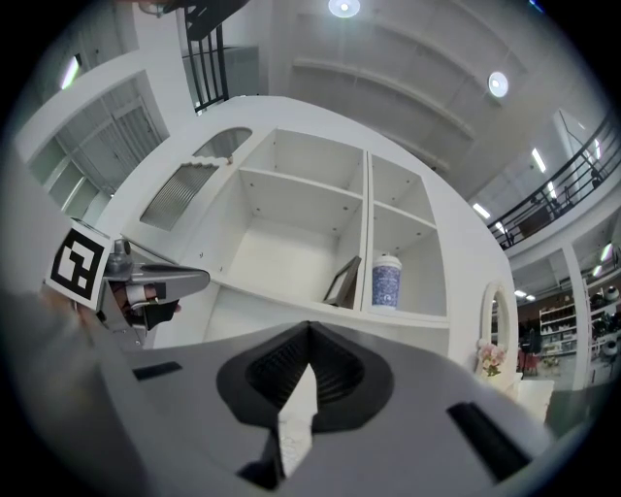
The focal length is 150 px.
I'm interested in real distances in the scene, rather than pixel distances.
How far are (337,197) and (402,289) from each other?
0.428 meters

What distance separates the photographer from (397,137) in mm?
2936

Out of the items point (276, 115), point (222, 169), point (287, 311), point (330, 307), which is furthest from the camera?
point (276, 115)

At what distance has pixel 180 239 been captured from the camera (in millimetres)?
265

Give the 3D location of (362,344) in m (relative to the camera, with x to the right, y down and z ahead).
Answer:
(0.027, 0.052, 0.069)

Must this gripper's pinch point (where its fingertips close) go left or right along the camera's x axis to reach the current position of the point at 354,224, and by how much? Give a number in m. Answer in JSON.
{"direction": "right", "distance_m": 0.135}

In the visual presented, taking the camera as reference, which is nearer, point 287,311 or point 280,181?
point 280,181

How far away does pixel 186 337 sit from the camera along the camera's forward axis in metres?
0.297

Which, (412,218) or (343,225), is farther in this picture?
(343,225)

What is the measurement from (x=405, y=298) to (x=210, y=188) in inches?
28.51

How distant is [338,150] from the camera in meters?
0.564

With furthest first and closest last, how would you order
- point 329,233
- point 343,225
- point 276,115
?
1. point 276,115
2. point 329,233
3. point 343,225

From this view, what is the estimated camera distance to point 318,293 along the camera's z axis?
1.696 feet

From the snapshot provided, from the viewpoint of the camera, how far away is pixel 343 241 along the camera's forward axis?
525mm

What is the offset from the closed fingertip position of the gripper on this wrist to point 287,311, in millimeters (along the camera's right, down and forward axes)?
(-77, 163, 369)

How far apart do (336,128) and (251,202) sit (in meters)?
1.207

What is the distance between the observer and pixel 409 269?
0.501 metres

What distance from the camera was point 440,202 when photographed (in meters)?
0.908

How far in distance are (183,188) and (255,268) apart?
0.358 m

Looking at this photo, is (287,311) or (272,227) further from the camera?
(272,227)

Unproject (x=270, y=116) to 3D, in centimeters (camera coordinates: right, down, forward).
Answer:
(-39.9, -125.1, 109.0)

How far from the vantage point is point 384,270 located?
1.195ft

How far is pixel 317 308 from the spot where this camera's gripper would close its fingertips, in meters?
0.189

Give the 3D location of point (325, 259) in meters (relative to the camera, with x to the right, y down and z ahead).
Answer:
(0.053, 0.045, 0.575)

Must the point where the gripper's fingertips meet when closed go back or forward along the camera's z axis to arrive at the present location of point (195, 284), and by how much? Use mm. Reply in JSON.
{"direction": "forward", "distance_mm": 60}

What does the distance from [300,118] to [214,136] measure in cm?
107.3

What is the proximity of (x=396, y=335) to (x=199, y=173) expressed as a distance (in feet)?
2.960
